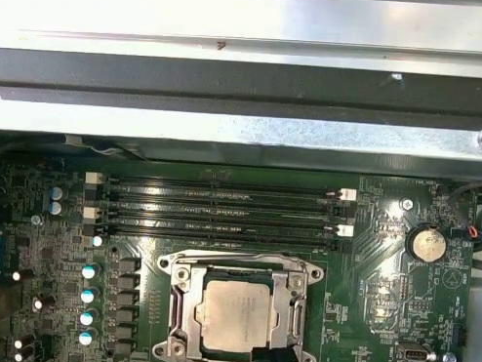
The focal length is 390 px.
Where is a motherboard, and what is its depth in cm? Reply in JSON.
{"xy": [154, 270], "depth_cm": 24.3}
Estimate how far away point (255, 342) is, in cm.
23.6
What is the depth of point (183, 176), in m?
0.240
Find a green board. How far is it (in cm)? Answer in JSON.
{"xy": [380, 299], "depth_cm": 24.2}
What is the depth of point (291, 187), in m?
0.238
